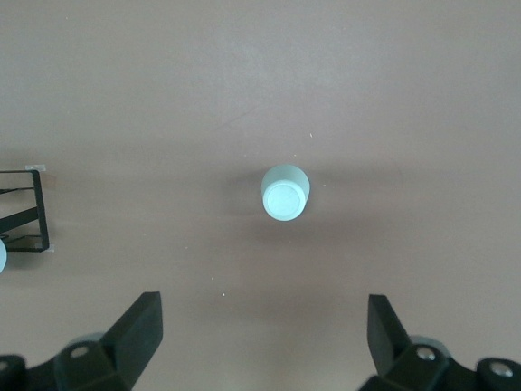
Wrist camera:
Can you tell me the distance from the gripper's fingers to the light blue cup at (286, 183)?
0.300 meters

